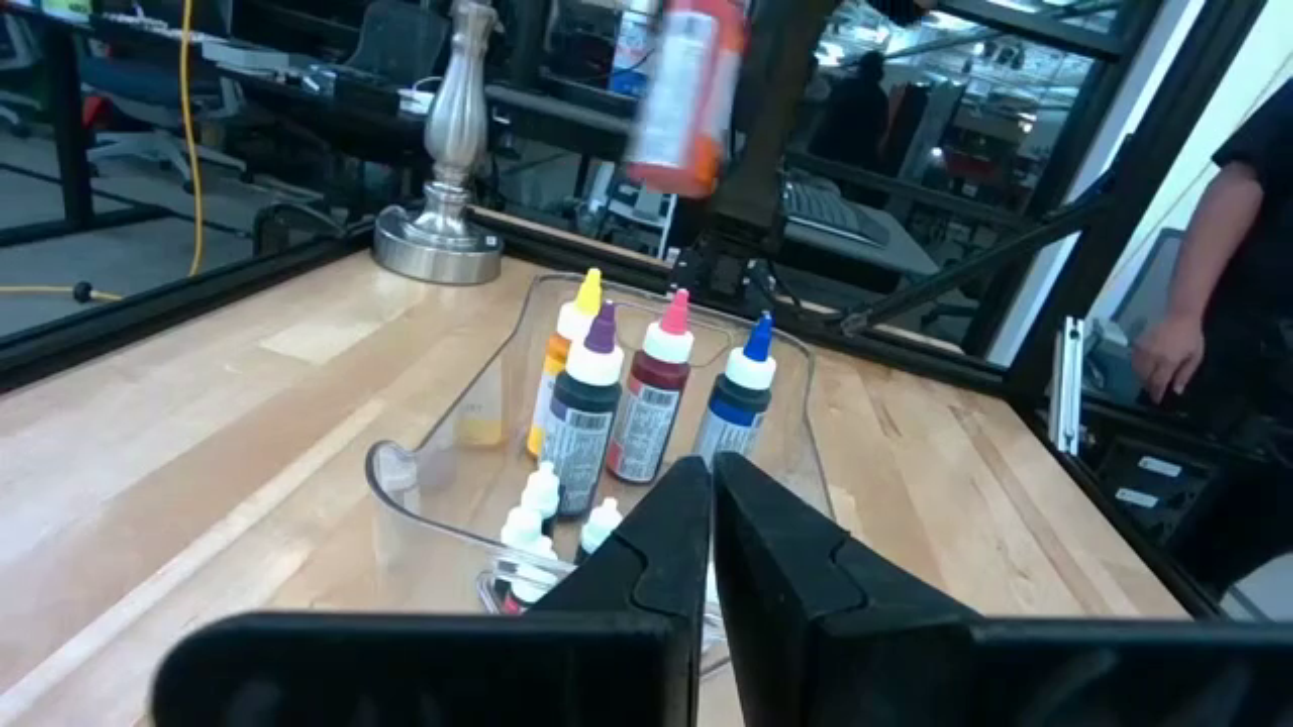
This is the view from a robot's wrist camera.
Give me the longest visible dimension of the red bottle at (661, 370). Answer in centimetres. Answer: About 12.2 cm, I think.
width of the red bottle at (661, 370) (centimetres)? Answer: About 3.3 cm, judging by the image.
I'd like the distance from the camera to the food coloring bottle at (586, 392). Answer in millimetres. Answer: I'd estimate 333 mm.
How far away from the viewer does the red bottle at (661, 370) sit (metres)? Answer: Somewhere near 0.376 m.
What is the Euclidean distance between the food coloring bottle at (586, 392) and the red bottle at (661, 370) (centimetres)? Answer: Approximately 5.9 cm.
